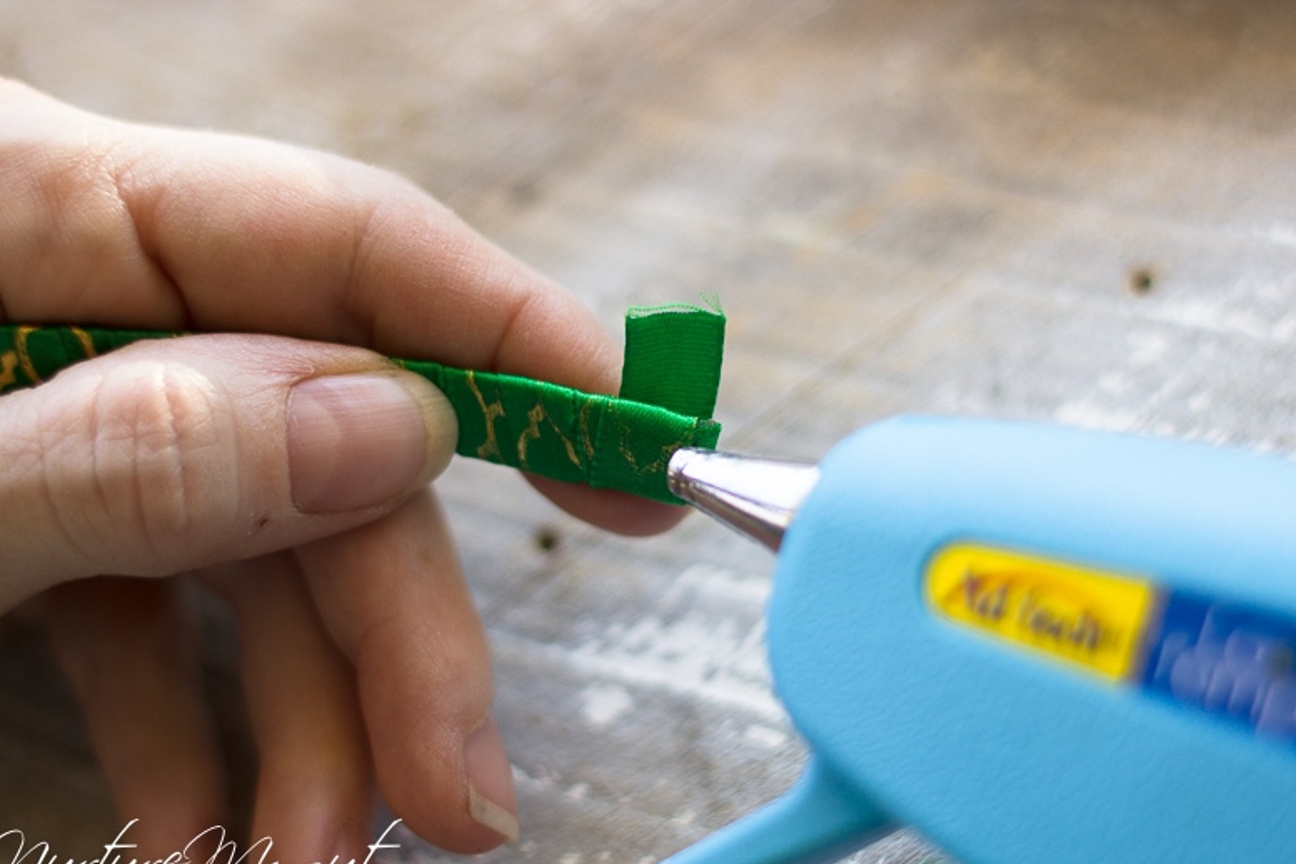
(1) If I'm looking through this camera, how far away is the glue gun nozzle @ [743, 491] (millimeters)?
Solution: That's 154 mm.
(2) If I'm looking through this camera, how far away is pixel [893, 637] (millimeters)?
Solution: That's 138 mm.
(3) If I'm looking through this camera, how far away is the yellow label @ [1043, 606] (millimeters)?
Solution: That's 133 mm.
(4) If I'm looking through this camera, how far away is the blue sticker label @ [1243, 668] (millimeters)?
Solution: That's 126 mm.
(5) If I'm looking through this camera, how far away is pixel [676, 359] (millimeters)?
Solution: That's 179 mm.
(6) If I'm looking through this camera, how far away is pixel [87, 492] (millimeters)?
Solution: That's 163 mm.
